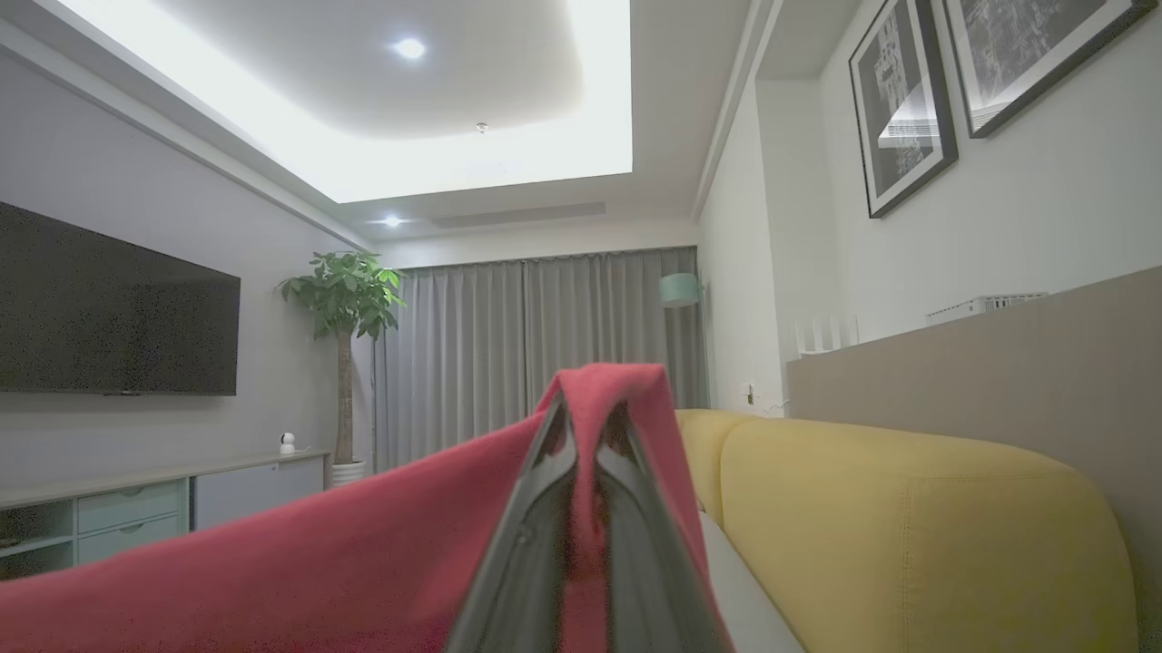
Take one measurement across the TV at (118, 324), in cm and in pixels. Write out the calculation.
True size ≈ 70.5 cm
Edge pixels: (117, 394), (120, 241)
Apparent size = √((120 − 117)² + (394 − 241)²) = 153 px
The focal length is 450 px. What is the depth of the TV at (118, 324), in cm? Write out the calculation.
Depth = focal length × true size / apparent size = 450 × 70.5 / 153 = 207.4 cm
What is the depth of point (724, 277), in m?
2.848
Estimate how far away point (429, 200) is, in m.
3.583
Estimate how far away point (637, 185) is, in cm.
340.5
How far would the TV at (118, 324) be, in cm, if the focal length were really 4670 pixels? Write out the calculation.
Depth = focal length × true size / apparent size = 4670 × 70.5 / 153 = 2151.9 cm
